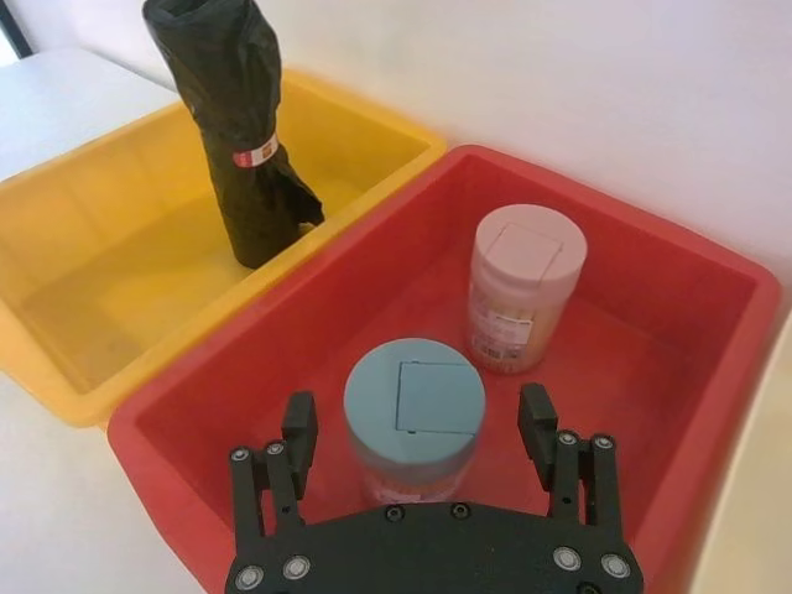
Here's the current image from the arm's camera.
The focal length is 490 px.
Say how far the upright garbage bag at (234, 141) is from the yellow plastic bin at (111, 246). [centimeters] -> 15.4 cm
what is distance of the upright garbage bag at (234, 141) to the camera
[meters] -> 0.243 m
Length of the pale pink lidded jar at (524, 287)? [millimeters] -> 87 mm
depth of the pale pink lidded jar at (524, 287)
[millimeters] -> 209 mm
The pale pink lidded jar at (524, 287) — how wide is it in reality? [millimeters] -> 46 mm
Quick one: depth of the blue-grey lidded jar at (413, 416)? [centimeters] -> 16.3 cm
